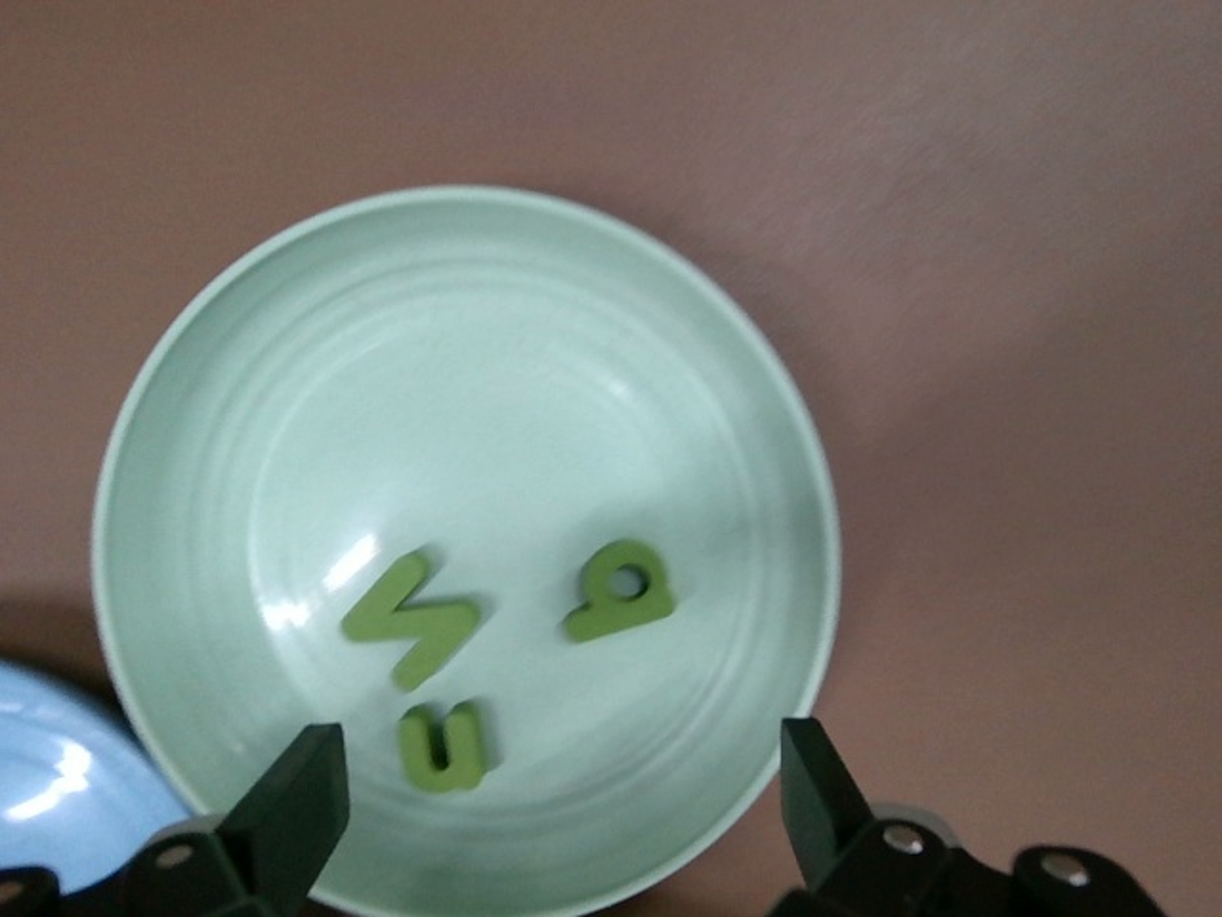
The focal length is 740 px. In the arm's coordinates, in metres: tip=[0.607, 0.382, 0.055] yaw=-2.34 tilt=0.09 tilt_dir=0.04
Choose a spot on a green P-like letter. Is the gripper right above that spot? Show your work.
Green P-like letter: pixel (625, 591)
Going straight down, the gripper lands at: (588, 657)
Offset right in the image: about 0.011 m
Offset up in the image: about 0.019 m
Image right, in the arm's axes = (cos(yaw), sin(yaw)) = (cos(-2.34), sin(-2.34)) = (-0.696, -0.718)
Image up, in the arm's axes = (-sin(yaw), cos(yaw)) = (0.718, -0.696)
Move = offset right * image right + offset up * image up = 0.011 * (-0.696, -0.718) + 0.019 * (0.718, -0.696) = (0.006, -0.021) m
New position = tip + move = (0.607, 0.382) + (0.006, -0.021) = (0.613, 0.361) m
Distance to move = sqrt(0.006^2 + (-0.021)^2) = 0.022 m
Lined up (within 0.02 m)? 0.022 >= 0.02, so no
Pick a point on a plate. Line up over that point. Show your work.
Plate: pixel (443, 396)
Going straight down, the gripper lands at: (588, 657)
Offset right in the image: about -0.040 m
Offset up in the image: about 0.076 m
Image right, in the arm's axes = (cos(yaw), sin(yaw)) = (cos(-2.34), sin(-2.34)) = (-0.696, -0.718)
Image up, in the arm's axes = (-sin(yaw), cos(yaw)) = (0.718, -0.696)
Move = offset right * image right + offset up * image up = -0.040 * (-0.696, -0.718) + 0.076 * (0.718, -0.696) = (0.082, -0.024) m
New position = tip + move = (0.607, 0.382) + (0.082, -0.024) = (0.689, 0.358) m
Distance to move = sqrt(0.082^2 + (-0.024)^2) = 0.085 m
Lined up to begin with (within 0.02 m)? 0.085 >= 0.02, so no
